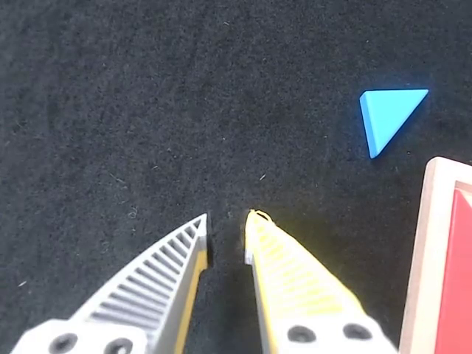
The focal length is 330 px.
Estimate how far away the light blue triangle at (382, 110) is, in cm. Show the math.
Physical span ≈ 2.4 cm
Edges: (362, 94), (401, 125)
Apparent span = sqrt((401 - 362)^2 + (125 - 94)^2) = 50 px
Depth = focal length * physical span / apparent span = 330 * 2.4 / 50 = 15.8 cm
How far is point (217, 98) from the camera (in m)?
0.175
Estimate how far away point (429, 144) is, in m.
0.170
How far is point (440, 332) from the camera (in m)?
0.139
